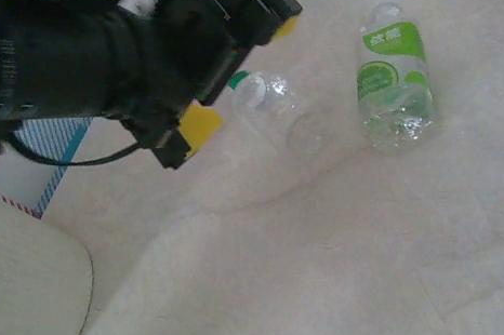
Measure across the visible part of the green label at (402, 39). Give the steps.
Physical span ≈ 4.7 cm
Endpoints: (368, 34), (422, 42)
Span in the image = √((422 - 368)² + (42 - 34)²) = 55 px
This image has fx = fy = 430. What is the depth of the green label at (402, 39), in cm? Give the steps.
Depth = focal length × physical span / span in the image = 430 × 4.7 / 55 = 36.7 cm
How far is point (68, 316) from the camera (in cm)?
48.4
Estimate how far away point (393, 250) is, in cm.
34.1
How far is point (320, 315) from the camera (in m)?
0.35
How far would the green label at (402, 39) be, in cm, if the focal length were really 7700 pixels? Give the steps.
Depth = focal length × physical span / span in the image = 7700 × 4.7 / 55 = 658.0 cm
